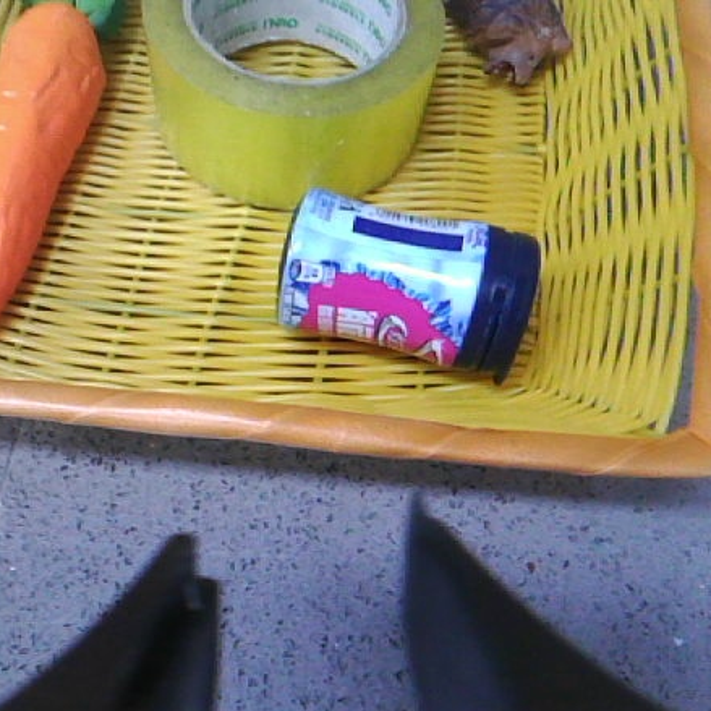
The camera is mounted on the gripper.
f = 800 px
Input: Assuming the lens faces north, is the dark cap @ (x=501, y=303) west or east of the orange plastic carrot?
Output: east
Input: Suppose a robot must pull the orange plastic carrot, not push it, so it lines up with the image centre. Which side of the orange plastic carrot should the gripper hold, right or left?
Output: right
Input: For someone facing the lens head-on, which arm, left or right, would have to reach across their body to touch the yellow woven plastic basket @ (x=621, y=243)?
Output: right
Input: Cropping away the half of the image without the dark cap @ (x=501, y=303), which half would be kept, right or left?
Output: right
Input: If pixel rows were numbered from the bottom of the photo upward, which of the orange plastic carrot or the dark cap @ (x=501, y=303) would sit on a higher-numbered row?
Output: the orange plastic carrot
